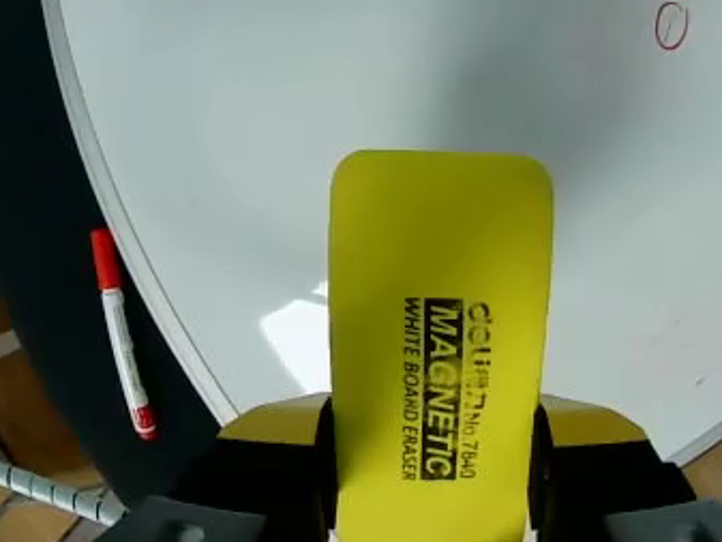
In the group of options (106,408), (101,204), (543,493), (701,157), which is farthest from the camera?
(106,408)

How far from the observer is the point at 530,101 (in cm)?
20.4

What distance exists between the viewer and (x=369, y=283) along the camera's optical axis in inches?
3.55

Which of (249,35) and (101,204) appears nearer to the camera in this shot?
(249,35)

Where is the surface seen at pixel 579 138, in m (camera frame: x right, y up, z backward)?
(0.111, 0.067, -0.204)

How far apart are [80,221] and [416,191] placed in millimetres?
265

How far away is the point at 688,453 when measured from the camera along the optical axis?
0.238 meters

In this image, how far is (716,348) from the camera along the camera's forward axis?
219mm

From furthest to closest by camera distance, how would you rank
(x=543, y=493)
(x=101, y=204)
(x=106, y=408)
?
(x=106, y=408), (x=101, y=204), (x=543, y=493)

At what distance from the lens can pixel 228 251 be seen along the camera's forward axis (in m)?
0.244

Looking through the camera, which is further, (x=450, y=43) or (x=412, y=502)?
(x=450, y=43)

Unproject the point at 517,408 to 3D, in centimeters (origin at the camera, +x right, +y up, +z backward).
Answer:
(3.2, -3.0, -8.8)

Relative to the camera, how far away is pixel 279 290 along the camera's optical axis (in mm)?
245

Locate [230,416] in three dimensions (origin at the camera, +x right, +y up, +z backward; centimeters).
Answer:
(-8.5, -9.3, -27.0)

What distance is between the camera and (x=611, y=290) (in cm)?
22.0

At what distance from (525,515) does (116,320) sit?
10.28 inches

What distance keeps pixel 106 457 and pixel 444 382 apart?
1.139 feet

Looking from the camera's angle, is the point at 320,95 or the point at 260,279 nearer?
the point at 320,95

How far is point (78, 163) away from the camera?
0.251 m

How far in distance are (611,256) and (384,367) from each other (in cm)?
18.1

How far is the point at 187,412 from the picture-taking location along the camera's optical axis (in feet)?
0.920

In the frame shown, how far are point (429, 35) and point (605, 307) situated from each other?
0.574ft

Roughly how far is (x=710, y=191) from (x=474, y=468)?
0.222 meters
